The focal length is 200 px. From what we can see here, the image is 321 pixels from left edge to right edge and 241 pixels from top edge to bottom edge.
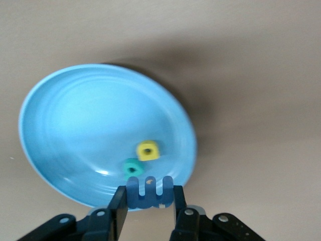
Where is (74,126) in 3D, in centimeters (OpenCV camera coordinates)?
(-10.6, 0.5, 23.5)

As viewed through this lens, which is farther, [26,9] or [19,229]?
[19,229]

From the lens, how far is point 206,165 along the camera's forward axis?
0.848ft

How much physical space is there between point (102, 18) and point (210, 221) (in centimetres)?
19.5

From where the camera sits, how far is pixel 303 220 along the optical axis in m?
0.296

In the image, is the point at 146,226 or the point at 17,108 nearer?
the point at 17,108

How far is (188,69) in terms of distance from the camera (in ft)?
0.670

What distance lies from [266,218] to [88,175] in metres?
0.274

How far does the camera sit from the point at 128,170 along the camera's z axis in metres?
0.254

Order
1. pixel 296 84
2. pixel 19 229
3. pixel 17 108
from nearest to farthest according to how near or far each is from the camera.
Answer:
pixel 296 84 < pixel 17 108 < pixel 19 229

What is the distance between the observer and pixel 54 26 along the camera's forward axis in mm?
192

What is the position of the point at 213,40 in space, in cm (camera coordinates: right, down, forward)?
(5.1, -8.1, 19.1)

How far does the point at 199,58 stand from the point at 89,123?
0.146 m

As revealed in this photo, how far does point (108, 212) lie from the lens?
0.117 m

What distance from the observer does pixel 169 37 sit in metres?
0.192

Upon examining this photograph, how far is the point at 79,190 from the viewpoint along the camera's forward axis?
0.266 metres

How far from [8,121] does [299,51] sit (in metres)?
0.340
